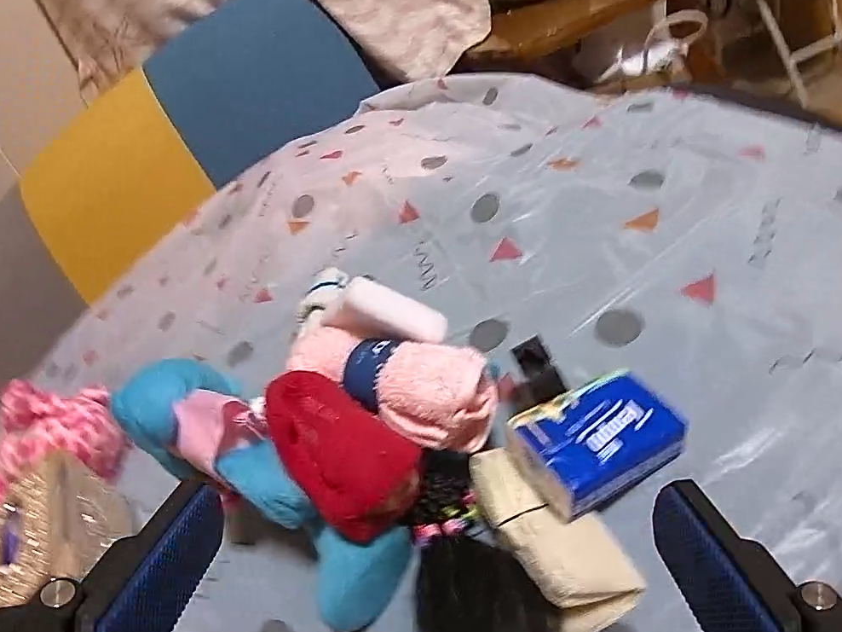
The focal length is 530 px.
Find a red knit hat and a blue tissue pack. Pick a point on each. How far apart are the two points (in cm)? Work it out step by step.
Red knit hat: at (338, 456), depth ≈ 23.0 cm
Blue tissue pack: at (602, 439), depth ≈ 22.2 cm
Gap across the image ≈ 11.9 cm
Depth gap = 23.0 - 22.2 = 0.8 cm
Straight-line distance = √(gap across the image² + depth gap²) = √(11.9² + 0.8²) = 11.9 cm
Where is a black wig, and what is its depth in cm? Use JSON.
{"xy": [483, 618], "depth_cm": 18.5}
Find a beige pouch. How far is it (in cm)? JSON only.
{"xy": [560, 542], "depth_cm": 20.6}
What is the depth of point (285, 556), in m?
0.303
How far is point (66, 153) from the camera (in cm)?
83.5
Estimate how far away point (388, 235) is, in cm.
51.2
